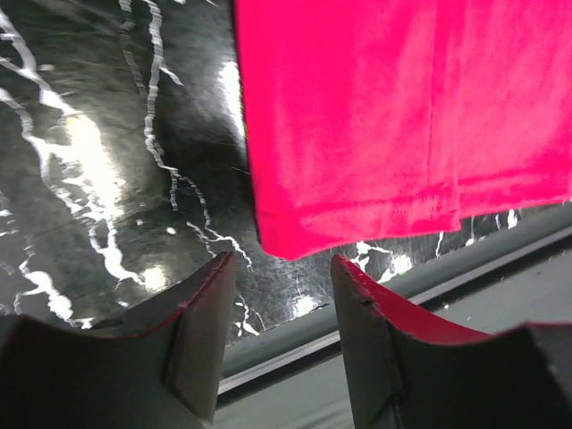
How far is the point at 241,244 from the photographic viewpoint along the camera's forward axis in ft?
0.611

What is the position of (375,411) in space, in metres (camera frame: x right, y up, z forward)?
(0.020, -0.044, 0.078)

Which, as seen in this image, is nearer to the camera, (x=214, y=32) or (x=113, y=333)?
(x=113, y=333)

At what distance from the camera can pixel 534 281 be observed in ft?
0.881

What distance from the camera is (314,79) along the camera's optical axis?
0.159 metres

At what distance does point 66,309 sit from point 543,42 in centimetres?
29.0

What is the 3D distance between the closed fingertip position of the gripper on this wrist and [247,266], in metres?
0.048

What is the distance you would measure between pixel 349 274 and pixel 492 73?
0.153 meters

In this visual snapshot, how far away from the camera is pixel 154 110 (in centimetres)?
15.1

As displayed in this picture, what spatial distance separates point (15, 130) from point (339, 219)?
0.149 meters

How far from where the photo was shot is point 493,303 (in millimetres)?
264

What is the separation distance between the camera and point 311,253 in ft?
0.602

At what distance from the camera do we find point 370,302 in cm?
9.2

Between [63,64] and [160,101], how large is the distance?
3.7 centimetres

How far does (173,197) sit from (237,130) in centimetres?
4.4

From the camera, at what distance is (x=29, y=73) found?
0.439 ft

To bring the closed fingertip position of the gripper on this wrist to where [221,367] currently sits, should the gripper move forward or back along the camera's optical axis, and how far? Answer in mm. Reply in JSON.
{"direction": "back", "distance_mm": 26}

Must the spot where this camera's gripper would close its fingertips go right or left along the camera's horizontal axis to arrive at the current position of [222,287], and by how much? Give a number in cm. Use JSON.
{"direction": "left", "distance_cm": 2.1}

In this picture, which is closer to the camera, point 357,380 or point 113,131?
point 357,380

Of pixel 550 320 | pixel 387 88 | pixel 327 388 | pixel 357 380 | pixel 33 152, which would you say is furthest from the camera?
pixel 550 320

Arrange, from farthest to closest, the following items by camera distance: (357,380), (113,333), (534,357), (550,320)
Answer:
1. (550,320)
2. (357,380)
3. (113,333)
4. (534,357)

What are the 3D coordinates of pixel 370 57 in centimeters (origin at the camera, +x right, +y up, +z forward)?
(4.0, 7.7, 16.6)

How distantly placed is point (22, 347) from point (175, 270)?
0.147 m

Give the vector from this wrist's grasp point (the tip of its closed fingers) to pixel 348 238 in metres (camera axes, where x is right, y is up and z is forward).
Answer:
(0.035, 0.008, 0.039)

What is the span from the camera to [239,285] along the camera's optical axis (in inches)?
7.66

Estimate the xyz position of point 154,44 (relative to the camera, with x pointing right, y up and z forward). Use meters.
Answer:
(-0.055, 0.072, 0.143)

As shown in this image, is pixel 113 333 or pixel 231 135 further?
pixel 231 135
